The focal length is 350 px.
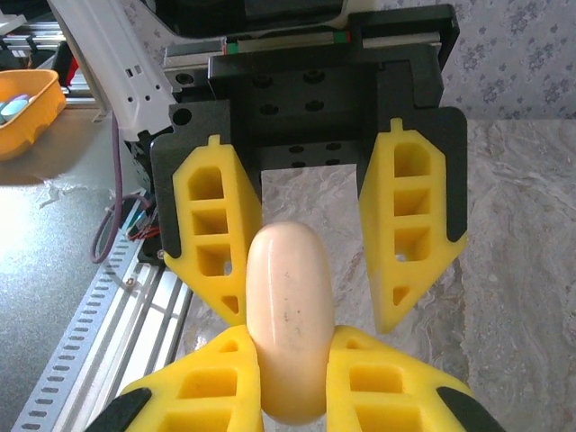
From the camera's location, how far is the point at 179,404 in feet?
0.195

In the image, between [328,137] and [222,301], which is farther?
[328,137]

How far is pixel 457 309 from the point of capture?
0.399 metres

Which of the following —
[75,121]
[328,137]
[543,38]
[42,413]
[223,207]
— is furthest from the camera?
[75,121]

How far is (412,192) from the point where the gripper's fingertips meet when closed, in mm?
56

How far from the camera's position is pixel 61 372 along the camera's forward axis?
0.369m

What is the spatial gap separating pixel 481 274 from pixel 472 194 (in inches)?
5.77

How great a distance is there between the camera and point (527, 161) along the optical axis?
22.55 inches

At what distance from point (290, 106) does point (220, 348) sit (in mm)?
83

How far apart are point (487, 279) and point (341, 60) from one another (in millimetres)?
409

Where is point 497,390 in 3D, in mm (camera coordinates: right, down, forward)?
(202, 169, 338)

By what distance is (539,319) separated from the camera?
0.386 metres

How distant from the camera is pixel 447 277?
427 millimetres

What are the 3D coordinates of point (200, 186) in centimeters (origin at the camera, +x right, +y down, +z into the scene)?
(-2.8, -0.9, 11.0)

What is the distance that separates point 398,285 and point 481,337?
0.340m

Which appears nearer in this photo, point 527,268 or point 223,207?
point 223,207

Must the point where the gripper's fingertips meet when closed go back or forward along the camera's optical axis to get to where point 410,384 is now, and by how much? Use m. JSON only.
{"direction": "back", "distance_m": 0.029}

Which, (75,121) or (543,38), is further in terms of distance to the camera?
(75,121)

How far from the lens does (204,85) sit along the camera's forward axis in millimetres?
117

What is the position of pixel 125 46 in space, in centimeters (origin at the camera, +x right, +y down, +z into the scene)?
(-16.8, -17.5, 35.7)

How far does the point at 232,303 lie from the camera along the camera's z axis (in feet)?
0.360

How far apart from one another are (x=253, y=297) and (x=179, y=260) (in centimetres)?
3.3

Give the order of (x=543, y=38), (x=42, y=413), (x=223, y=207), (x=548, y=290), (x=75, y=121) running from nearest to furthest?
(x=223, y=207) → (x=42, y=413) → (x=548, y=290) → (x=543, y=38) → (x=75, y=121)

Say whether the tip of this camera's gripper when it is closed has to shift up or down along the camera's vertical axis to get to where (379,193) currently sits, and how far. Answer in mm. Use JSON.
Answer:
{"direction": "up", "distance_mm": 42}

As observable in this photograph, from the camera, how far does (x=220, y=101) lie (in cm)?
10.9

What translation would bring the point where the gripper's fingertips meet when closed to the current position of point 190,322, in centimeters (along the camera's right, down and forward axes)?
(-11.4, 8.6, 30.8)

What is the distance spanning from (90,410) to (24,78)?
725mm
